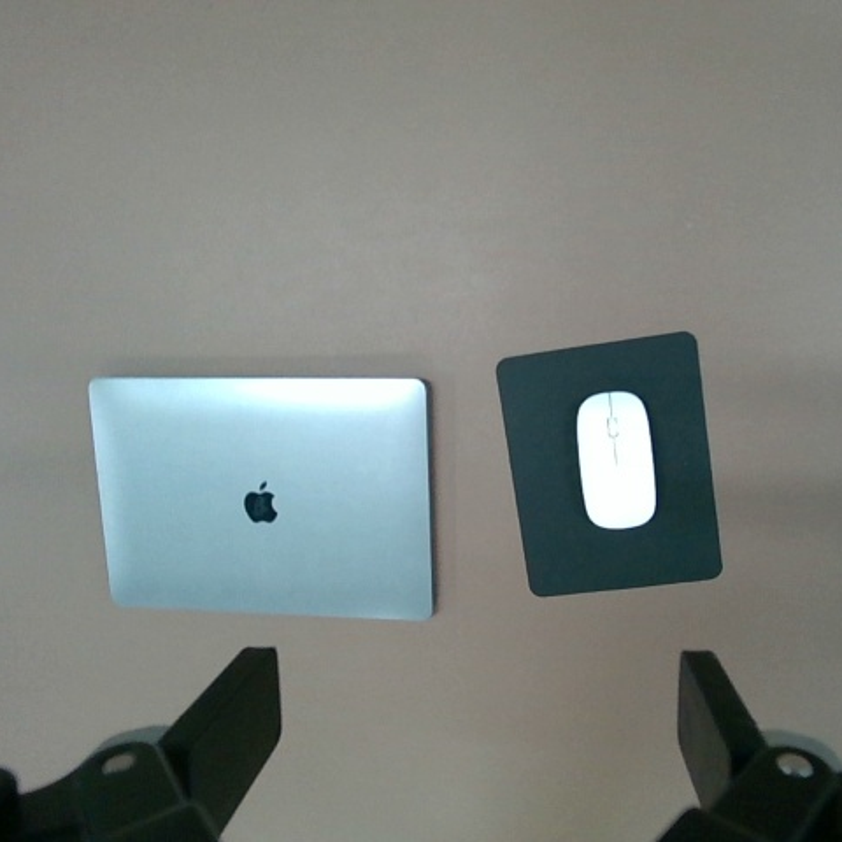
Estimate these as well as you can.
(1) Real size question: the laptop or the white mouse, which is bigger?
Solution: laptop
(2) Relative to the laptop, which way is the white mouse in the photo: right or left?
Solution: right
